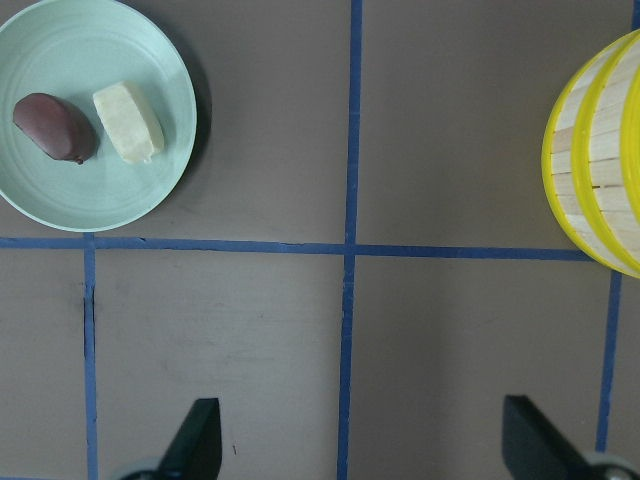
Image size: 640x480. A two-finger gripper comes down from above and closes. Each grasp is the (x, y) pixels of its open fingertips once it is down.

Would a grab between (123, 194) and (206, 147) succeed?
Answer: No

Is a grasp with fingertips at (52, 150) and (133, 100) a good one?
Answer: No

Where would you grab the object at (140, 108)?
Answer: [[104, 136], [170, 107]]

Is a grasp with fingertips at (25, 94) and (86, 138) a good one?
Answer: No

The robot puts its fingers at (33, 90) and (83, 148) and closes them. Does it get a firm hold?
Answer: No

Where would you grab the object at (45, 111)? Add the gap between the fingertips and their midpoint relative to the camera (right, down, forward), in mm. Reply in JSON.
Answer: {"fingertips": [[55, 88], [66, 173]], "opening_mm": 75, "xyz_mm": [-235, -97, 412]}

